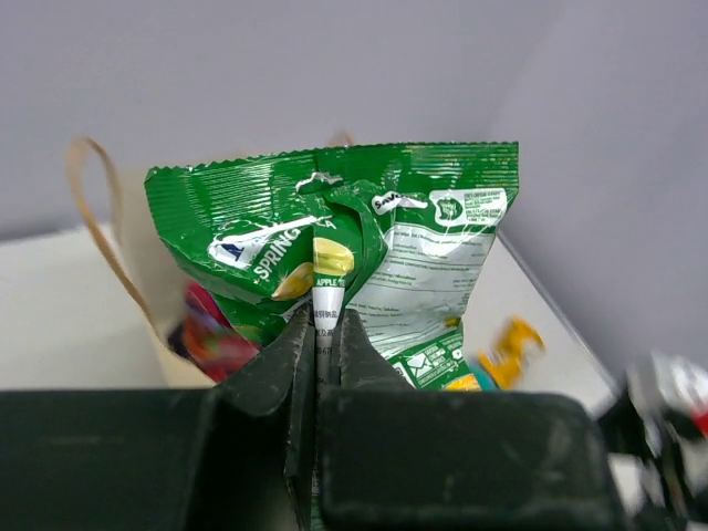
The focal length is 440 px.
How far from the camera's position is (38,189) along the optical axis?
1.791 ft

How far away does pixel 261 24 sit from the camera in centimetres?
49.2

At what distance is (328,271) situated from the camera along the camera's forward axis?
131 millimetres

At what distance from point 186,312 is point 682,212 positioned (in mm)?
623

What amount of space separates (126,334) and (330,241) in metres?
0.496

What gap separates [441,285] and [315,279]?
0.054m

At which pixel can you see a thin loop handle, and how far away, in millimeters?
[94,210], 608 millimeters

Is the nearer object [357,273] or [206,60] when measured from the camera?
[357,273]

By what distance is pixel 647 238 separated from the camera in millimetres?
612

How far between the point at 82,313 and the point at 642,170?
2.533 feet

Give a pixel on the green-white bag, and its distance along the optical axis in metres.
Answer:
(376,243), 0.142 metres

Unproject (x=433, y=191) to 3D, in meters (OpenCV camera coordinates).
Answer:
(0.030, -0.027, 0.150)

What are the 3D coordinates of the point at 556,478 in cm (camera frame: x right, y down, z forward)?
(1.5, 1.5, 3.0)

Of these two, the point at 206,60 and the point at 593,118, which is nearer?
the point at 206,60

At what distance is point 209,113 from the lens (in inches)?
21.90

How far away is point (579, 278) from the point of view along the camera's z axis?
72.2 centimetres

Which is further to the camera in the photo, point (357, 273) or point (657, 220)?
point (657, 220)

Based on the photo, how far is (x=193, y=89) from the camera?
520 millimetres

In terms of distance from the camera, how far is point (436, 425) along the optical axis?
0.106 ft
